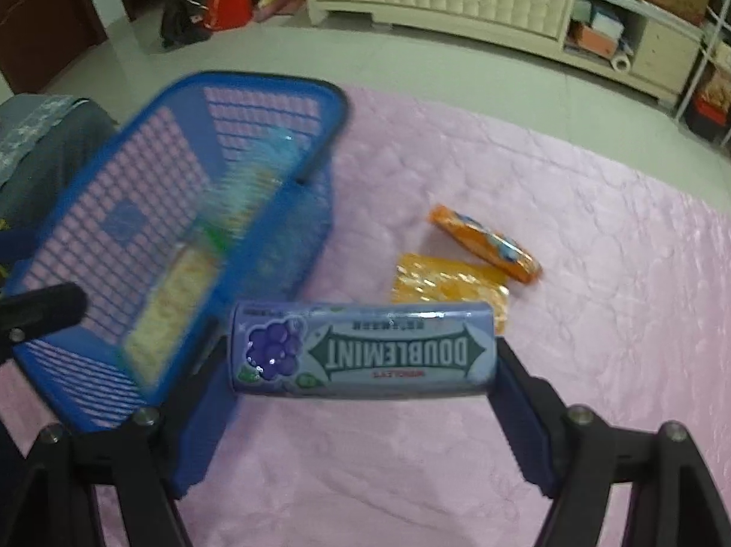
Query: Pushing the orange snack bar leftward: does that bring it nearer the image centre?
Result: yes
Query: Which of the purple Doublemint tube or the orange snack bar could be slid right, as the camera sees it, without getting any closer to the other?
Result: the orange snack bar
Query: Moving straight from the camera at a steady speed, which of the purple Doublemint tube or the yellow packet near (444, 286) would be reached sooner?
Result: the purple Doublemint tube
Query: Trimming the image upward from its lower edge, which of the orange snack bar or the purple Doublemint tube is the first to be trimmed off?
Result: the purple Doublemint tube
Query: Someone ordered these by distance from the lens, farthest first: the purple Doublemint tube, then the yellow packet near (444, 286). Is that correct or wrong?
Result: wrong
